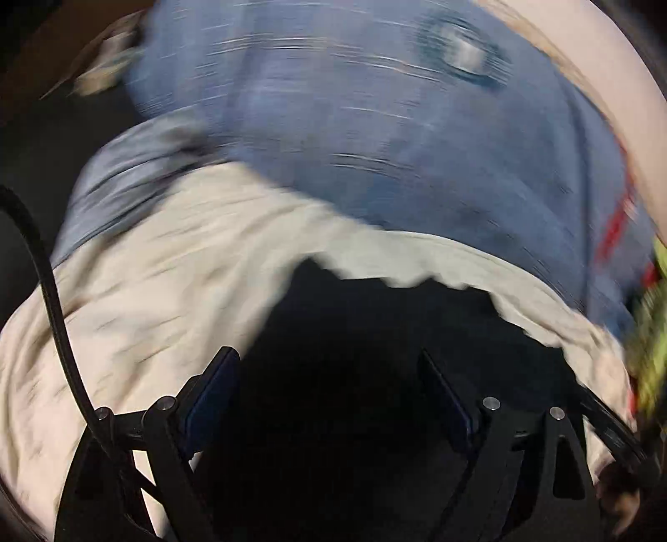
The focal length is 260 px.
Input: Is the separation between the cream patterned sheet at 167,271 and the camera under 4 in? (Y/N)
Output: N
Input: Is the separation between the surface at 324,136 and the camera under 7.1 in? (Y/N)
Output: N
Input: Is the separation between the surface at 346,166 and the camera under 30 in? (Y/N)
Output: Y
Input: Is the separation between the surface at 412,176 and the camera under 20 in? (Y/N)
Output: Y
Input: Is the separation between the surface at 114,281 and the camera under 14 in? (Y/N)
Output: Y
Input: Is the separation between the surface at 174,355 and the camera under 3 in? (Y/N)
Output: N
